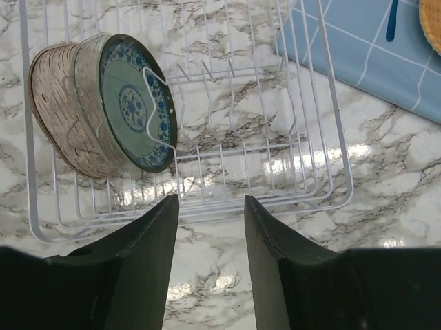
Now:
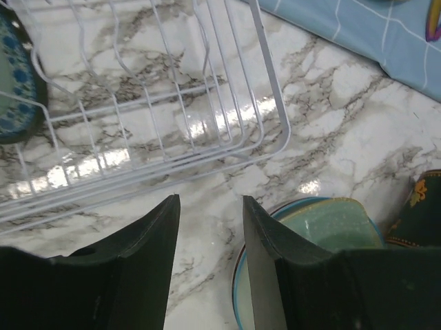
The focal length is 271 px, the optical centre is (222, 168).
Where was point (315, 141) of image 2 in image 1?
[385, 199]
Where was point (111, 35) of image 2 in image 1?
[224, 100]
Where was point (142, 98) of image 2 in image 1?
[240, 147]
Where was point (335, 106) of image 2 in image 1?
[410, 169]
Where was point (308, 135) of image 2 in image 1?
[379, 193]
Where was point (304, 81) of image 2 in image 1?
[379, 144]
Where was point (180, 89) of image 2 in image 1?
[269, 142]
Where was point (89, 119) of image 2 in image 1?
[200, 159]
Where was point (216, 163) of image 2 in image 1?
[290, 206]
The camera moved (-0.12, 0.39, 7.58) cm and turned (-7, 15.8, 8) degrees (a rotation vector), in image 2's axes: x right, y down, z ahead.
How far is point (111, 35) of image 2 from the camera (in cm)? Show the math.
Match in image 1: (224, 100)
Lens distortion: small
Corrected for the turn = (224, 100) rotated by (7, -15.8, -8) degrees = (133, 66)
Disparity in y = 66 - 35 = 31 px
Pixels from centre = 66 - 168 = -102 px
Depth = (focal length · move down - pixels from centre · move ahead) / disparity = (271 · 0.39 - (-102) · 7.58) / 31 = (105.69 - (-773.16)) / 31 = 878.85 / 31 = 28.4 cm
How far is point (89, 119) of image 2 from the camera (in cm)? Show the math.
Match in image 1: (200, 159)
Lens distortion: small
Corrected for the turn = (200, 159) rotated by (7, -15.8, -8) degrees = (117, 133)
Disparity in x = 117 - 89 = 28 px
Pixels from centre = 117 - 222 = -105 px
Depth = (focal length · move right - pixels from centre · move ahead) / disparity = (271 · (-0.12) - (-105) · 7.58) / 28 = (-32.52 - (-795.9)) / 28 = 763.38 / 28 = 27.3 cm
